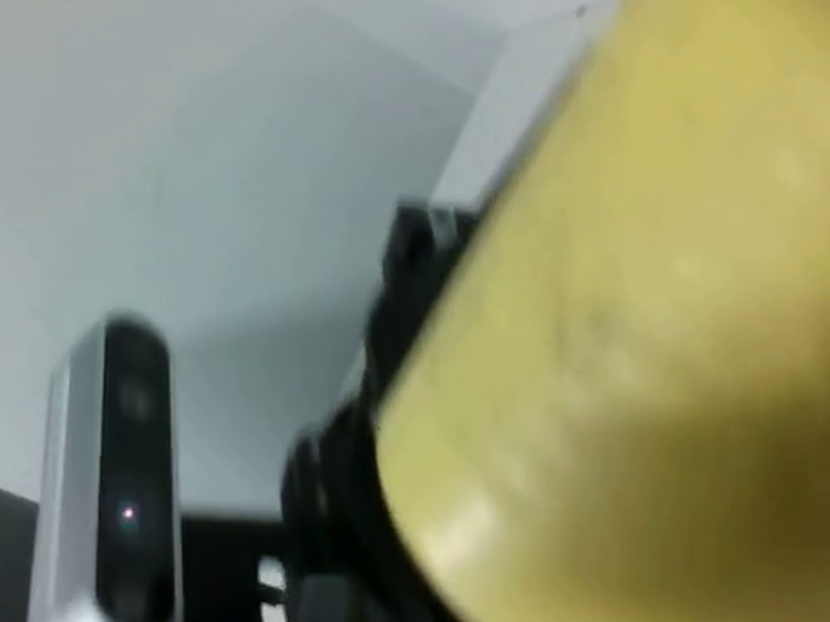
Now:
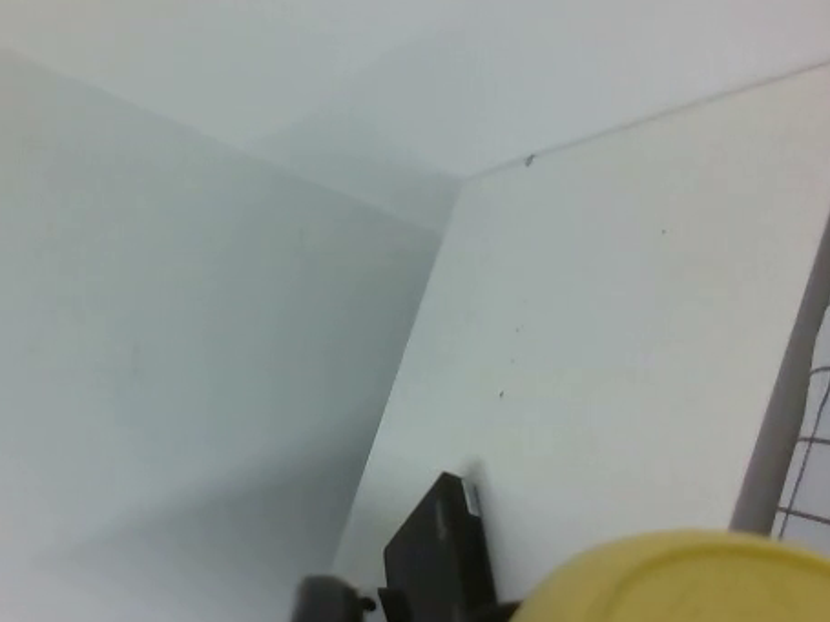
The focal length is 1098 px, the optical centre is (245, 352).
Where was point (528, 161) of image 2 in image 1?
[579, 12]
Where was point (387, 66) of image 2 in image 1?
out of view
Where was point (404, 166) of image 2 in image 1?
[449, 13]
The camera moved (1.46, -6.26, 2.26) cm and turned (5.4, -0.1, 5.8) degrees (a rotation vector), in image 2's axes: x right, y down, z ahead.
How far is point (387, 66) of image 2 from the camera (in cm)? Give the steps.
Match in image 1: out of view, so can't triangulate
Estimated depth ≈ 88.9 cm
